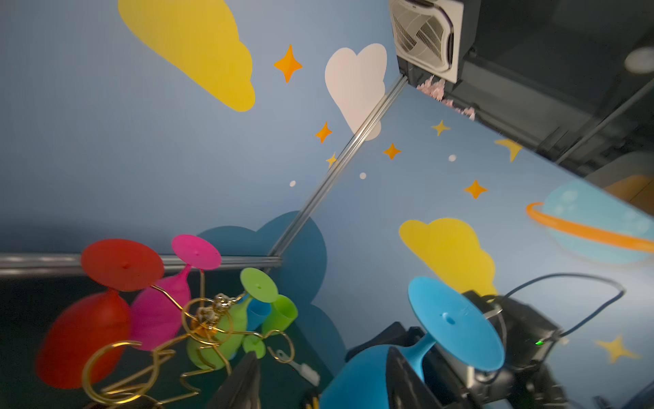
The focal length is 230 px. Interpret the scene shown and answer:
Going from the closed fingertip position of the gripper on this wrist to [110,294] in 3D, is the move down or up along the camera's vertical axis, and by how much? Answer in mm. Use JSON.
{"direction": "down", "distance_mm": 23}

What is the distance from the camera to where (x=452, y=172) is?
0.764 m

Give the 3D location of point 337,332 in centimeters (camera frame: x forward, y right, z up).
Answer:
(88.2, 5.9, -37.7)

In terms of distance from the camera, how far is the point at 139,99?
0.390 m

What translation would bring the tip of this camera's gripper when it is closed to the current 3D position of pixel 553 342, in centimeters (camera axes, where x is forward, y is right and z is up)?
(15.8, 25.4, -6.7)

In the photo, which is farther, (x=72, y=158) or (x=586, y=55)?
(x=586, y=55)

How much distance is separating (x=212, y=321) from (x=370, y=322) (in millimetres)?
660

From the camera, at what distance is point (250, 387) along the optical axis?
75 millimetres

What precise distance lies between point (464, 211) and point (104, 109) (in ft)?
2.948

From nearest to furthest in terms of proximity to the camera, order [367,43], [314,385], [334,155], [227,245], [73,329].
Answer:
[73,329] → [367,43] → [314,385] → [227,245] → [334,155]

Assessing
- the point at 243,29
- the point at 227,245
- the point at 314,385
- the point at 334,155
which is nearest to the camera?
the point at 243,29

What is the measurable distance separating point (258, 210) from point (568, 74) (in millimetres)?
3266

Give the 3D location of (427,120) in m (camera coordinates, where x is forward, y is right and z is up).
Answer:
(0.812, 0.373, 0.349)

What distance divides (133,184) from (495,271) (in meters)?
0.955

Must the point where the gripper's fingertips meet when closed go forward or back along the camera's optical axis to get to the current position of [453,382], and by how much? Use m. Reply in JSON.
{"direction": "forward", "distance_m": 0.140}

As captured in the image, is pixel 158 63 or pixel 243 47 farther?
pixel 243 47

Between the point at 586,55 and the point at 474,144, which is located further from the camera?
the point at 586,55

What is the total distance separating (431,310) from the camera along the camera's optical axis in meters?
0.167

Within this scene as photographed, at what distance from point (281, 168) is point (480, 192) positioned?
2.083ft

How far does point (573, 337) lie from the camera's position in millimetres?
606

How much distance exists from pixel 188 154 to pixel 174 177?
0.058 metres

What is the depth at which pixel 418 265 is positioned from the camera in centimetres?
78.5

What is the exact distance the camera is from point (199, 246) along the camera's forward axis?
1.202 ft

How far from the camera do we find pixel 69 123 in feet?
1.158

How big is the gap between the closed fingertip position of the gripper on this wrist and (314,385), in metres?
0.756

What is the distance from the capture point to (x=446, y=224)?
758 mm

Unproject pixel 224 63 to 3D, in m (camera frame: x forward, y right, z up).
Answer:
(0.440, -0.187, 0.291)
